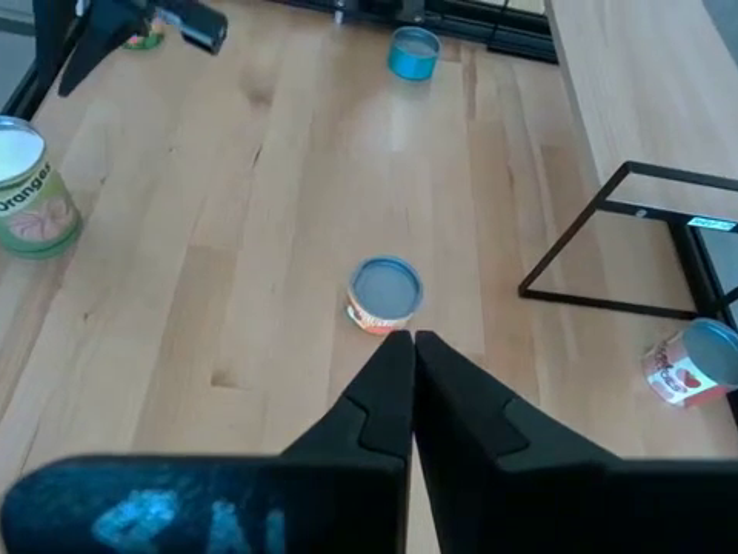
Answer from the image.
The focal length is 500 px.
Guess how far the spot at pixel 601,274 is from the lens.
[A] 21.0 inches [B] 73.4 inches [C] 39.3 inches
A
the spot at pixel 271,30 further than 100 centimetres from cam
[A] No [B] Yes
A
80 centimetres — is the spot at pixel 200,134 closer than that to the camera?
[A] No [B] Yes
B
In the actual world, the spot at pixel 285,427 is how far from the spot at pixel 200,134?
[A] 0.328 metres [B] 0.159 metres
A
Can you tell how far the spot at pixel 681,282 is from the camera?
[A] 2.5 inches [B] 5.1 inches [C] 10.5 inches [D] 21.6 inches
D
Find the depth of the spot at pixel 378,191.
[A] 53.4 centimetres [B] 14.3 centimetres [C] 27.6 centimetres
A
